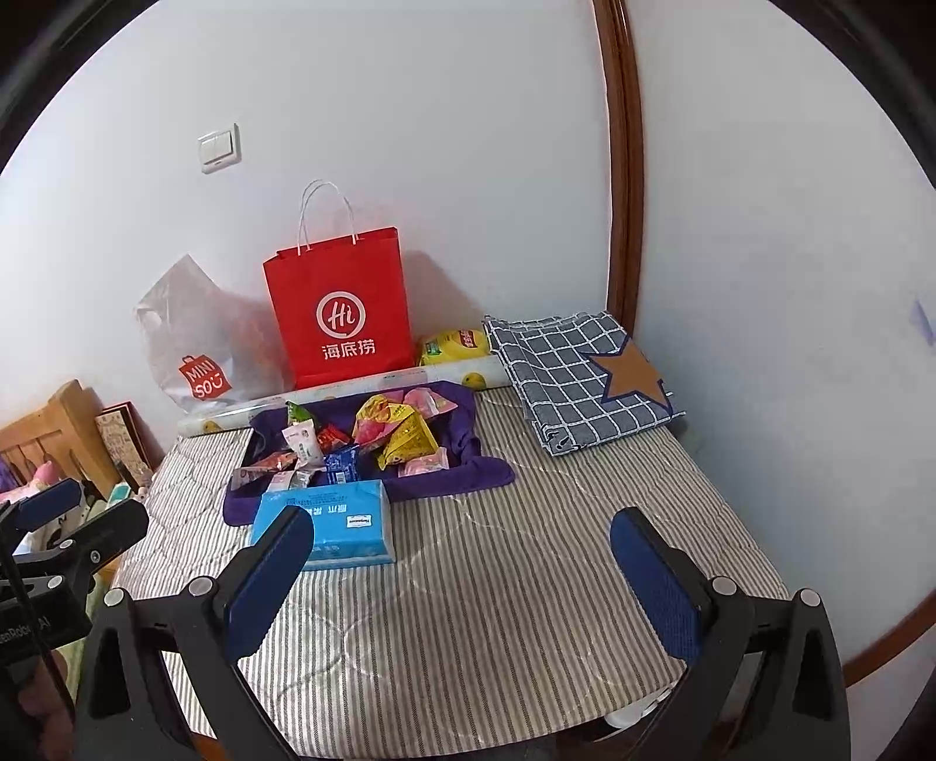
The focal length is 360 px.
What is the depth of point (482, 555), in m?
0.373
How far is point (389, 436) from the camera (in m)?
0.478
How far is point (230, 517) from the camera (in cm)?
39.8
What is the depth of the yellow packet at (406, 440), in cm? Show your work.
Physical size ≈ 7.8 cm
Edges: (378, 454), (429, 429)
Size in pixels = sqrt((429 - 378)^2 + (454 - 429)^2) = 57 px
Distance from the camera = focal length * physical size / size in pixels = 360 * 7.8 / 57 = 49.3 cm
